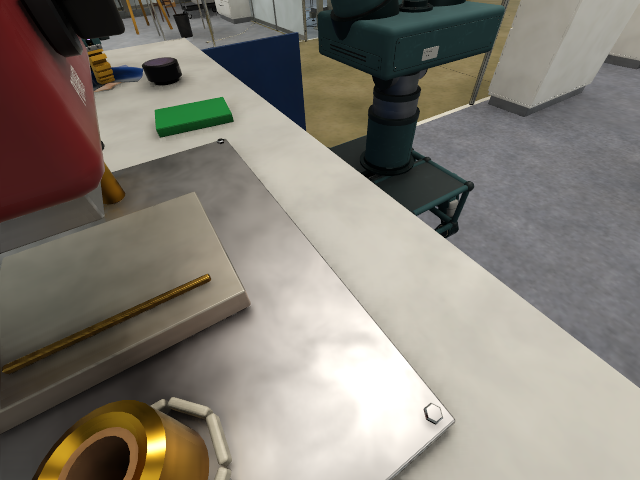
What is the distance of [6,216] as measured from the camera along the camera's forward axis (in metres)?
0.094

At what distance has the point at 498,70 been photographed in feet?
7.630

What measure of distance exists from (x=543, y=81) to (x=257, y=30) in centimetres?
473.1

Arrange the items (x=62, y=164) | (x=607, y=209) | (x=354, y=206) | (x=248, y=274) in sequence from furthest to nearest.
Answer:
1. (x=607, y=209)
2. (x=354, y=206)
3. (x=248, y=274)
4. (x=62, y=164)

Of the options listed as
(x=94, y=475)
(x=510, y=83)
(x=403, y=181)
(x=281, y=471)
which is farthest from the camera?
(x=510, y=83)

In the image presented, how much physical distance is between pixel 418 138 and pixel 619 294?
148.1cm

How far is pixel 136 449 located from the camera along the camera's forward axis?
0.128 meters

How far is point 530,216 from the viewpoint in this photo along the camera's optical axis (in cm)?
153.0

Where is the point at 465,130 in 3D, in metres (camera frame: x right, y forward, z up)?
(1.134, 2.212, 0.853)

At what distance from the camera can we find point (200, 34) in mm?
4976

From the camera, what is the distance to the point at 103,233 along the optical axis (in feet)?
0.921

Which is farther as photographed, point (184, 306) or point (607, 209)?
point (607, 209)

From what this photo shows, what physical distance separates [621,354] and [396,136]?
3.717 feet

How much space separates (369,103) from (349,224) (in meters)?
2.669

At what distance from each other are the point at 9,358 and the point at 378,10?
0.826 metres

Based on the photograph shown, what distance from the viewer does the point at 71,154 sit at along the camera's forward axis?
9.3cm

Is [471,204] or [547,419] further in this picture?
[471,204]

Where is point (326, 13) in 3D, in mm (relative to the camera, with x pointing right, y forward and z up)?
(17, 736, 588)

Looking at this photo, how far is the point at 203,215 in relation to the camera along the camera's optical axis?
11.53 inches

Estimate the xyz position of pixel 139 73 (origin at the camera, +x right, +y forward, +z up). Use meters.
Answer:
(-0.463, 0.728, 0.427)

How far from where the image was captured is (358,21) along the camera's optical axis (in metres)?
0.653

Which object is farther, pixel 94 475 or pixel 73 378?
pixel 73 378

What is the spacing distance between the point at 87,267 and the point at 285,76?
123.6 cm
